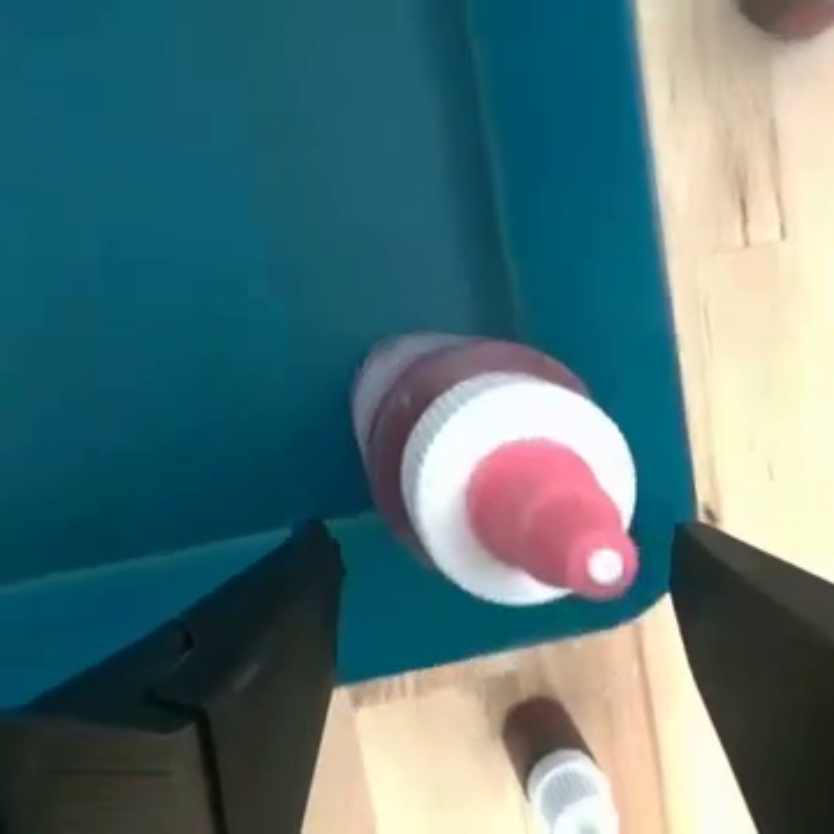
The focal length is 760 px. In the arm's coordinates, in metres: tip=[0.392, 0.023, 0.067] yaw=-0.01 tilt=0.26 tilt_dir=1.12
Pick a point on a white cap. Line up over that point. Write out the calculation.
White cap: pixel (568, 791)
Where the gripper would land: (508, 550)
Offset right in the picture ≈ 0.024 m
Offset up in the picture ≈ -0.070 m
Picture right, in the arm's axes = (cos(yaw), sin(yaw)) = (cos(-0.01), sin(-0.01)) = (1.000, -0.010)
Picture up, in the arm's axes = (-sin(yaw), cos(yaw)) = (0.010, 1.000)
Move = offset right × picture right + offset up × picture up = 0.024 × (1.000, -0.010) + (-0.070) × (0.010, 1.000) = (0.023, -0.070) m
New position = tip + move = (0.392, 0.023) + (0.023, -0.070) = (0.415, -0.047) m
Distance to move = √(0.023² + (-0.070)²) = 0.074 m
Already lined up (within 0.02 m)? 0.074 ≥ 0.02, so no
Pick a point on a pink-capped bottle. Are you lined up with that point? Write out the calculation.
Pink-capped bottle: pixel (496, 462)
Where the gripper would land: (508, 550)
Offset right in the picture ≈ -0.006 m
Offset up in the picture ≈ 0.017 m
Picture right, in the arm's axes = (cos(yaw), sin(yaw)) = (cos(-0.01), sin(-0.01)) = (1.000, -0.010)
Picture up, in the arm's axes = (-sin(yaw), cos(yaw)) = (0.010, 1.000)
Move = offset right × picture right + offset up × picture up = -0.006 × (1.000, -0.010) + 0.017 × (0.010, 1.000) = (-0.006, 0.017) m
New position = tip + move = (0.392, 0.023) + (-0.006, 0.017) = (0.386, 0.040) m
Distance to move = √((-0.006)² + 0.017²) = 0.018 m
Lined up (within 0.02 m)? 0.018 < 0.02, so yes
